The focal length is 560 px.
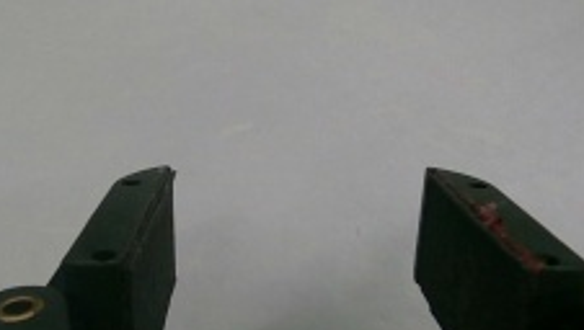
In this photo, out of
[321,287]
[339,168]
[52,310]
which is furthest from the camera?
[339,168]

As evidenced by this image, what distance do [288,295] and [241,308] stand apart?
11 mm

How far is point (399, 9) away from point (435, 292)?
0.137 metres

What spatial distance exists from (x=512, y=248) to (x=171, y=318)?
0.078 meters

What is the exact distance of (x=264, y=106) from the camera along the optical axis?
17.3 centimetres

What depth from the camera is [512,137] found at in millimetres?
165

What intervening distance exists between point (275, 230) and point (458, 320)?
0.062 m

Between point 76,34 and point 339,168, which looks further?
point 76,34

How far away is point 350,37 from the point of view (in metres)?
0.197

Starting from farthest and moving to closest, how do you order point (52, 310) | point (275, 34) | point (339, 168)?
point (275, 34) → point (339, 168) → point (52, 310)

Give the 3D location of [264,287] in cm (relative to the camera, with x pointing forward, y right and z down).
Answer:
(13.1, -0.7, 2.9)

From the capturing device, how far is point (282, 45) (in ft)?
0.637

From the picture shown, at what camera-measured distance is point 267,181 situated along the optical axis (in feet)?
0.500

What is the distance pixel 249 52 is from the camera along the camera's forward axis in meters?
0.191

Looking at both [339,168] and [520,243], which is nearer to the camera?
[520,243]

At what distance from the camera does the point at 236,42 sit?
7.67 inches

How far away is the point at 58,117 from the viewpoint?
0.169m

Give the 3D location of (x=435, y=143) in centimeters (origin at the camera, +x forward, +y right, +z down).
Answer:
(16.3, 4.0, -0.6)

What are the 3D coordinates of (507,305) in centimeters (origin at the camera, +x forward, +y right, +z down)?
(7.5, 2.8, 1.8)

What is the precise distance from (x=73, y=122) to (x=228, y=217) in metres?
0.062

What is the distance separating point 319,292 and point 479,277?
0.054 meters

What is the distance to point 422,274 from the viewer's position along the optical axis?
10.2 centimetres

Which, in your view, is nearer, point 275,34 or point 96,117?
point 96,117
